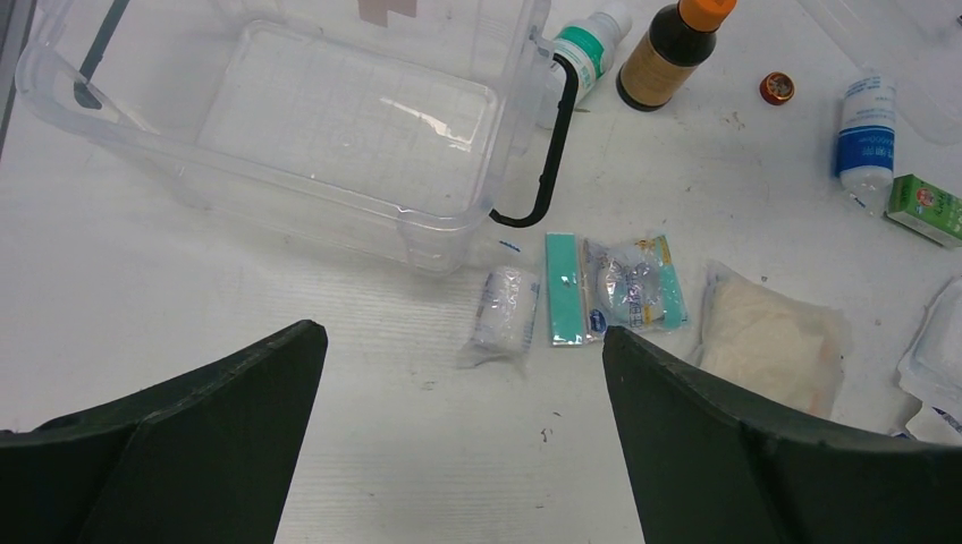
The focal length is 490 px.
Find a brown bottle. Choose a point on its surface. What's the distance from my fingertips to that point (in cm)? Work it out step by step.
Where the fingertips would meet: at (461, 334), depth ≈ 14.9 cm
Brown bottle: at (676, 45), depth ≈ 31.2 cm
Forward = object depth − fingertip depth = 31.2 − 14.9 = 16.3 cm
Right of the fingertips ≈ 13.2 cm
Down from the fingertips ≈ -16.6 cm
Total distance = √(forward² + right² + down²) = √(16.3² + 13.2² + (-16.6)²) = 26.7 cm
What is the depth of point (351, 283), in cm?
32.8
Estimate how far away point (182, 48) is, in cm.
34.8
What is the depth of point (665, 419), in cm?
9.9
